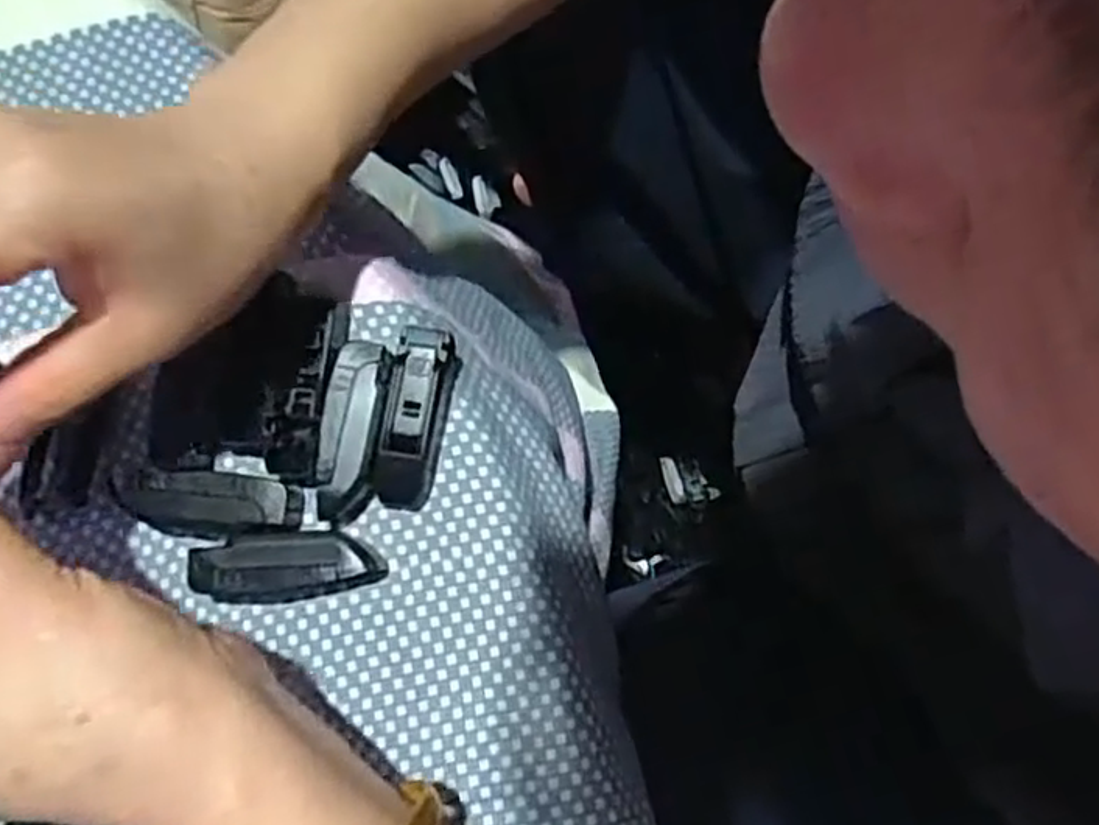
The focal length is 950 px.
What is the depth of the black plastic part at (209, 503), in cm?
29.4
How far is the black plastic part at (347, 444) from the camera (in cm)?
29.7
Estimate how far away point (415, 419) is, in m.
0.291
